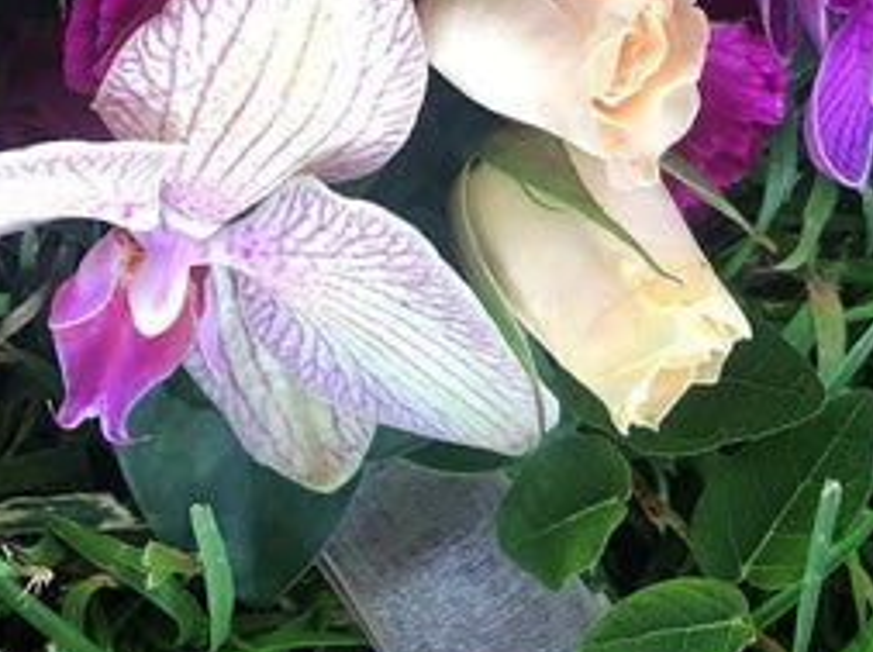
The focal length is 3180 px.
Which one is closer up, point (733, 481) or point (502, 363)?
Point (502, 363).
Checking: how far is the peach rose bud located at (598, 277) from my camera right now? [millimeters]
Approximately 363 mm.
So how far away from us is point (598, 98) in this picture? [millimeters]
Approximately 343 mm.
